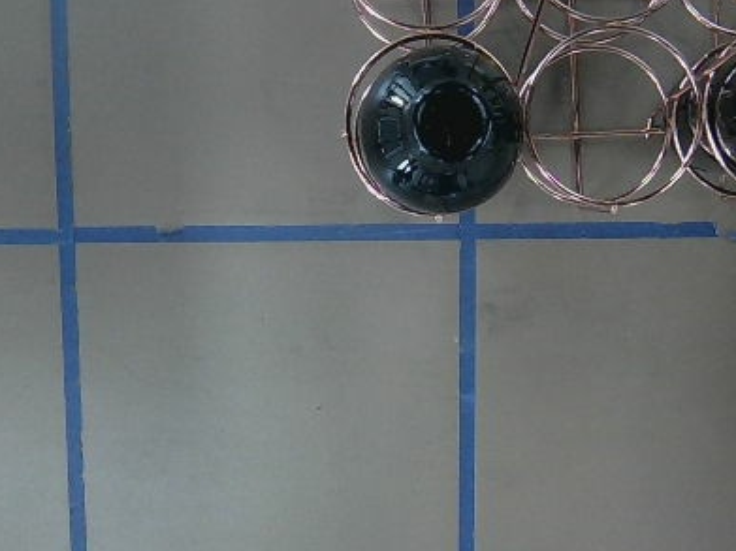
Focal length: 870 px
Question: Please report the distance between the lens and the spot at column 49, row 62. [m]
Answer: 0.541 m

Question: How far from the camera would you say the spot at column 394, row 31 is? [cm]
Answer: 52.4 cm

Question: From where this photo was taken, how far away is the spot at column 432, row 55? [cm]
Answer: 37.0 cm

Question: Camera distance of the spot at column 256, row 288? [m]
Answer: 0.542 m

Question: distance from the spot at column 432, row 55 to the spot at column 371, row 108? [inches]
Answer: 1.3 in

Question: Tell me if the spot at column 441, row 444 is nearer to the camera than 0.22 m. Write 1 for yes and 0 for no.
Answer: 0

